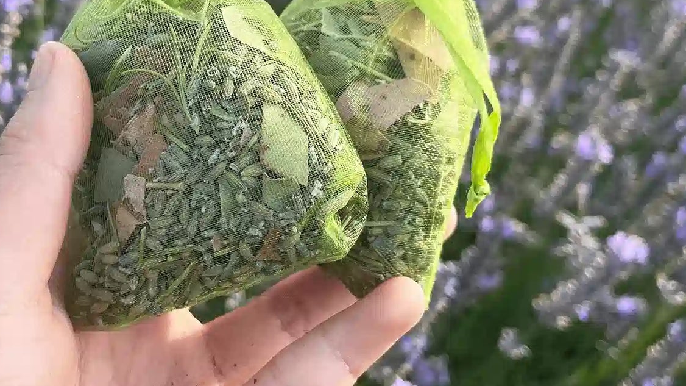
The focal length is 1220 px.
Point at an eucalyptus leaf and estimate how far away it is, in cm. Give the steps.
Position in the image: (284, 144)
Edge pixels: (268, 103), (302, 185)
Size in pixels = sqrt((302 - 268)**2 + (185 - 103)**2) = 89 px
Physical size ~ 2.2 cm
Distance from the camera = focal length * physical size / size in pixels = 1220 * 2.2 / 89 = 30.2 cm
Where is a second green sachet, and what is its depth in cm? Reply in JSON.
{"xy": [195, 136], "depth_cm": 30.3}
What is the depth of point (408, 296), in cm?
34.4
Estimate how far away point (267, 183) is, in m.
0.30
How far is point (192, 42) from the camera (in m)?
0.30
